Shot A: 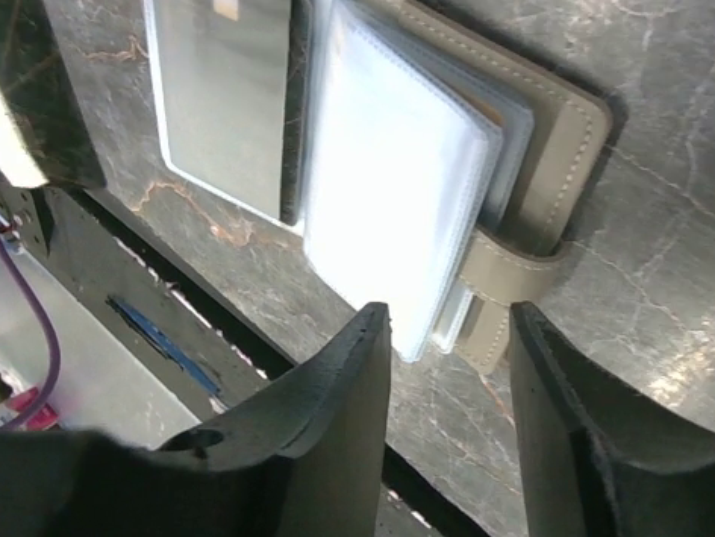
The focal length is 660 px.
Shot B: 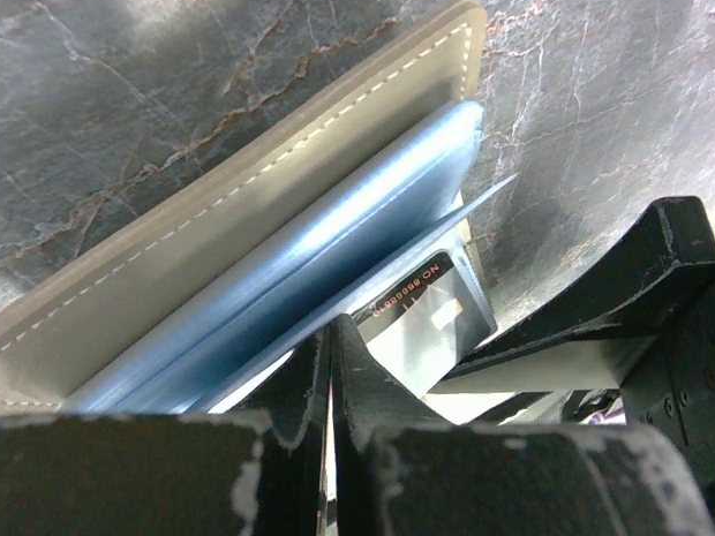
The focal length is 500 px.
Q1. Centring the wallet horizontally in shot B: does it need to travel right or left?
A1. right

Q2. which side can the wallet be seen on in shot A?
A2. right

